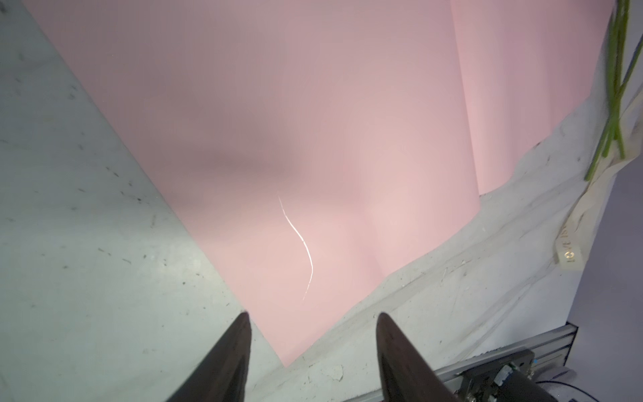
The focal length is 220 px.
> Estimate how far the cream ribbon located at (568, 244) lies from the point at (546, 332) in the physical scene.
19.0 centimeters
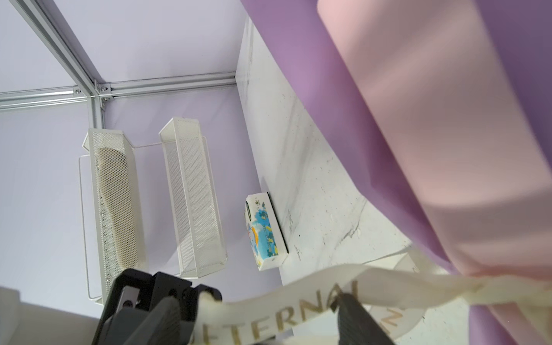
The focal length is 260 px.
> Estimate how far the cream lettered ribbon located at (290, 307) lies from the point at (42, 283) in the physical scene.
72.8 centimeters
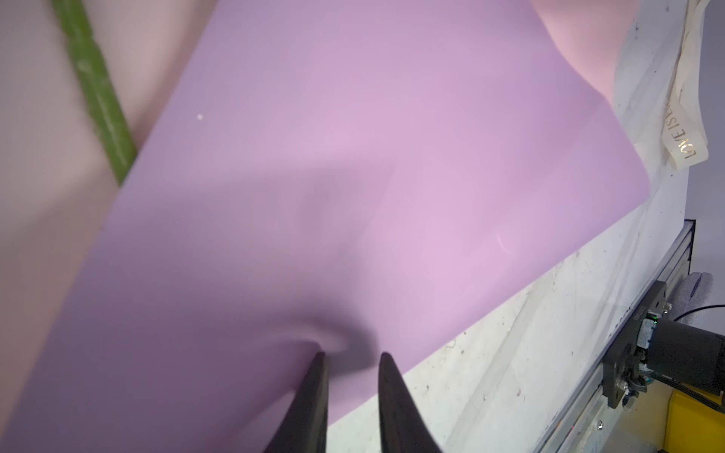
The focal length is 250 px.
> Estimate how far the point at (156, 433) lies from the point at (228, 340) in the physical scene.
2.9 centimeters
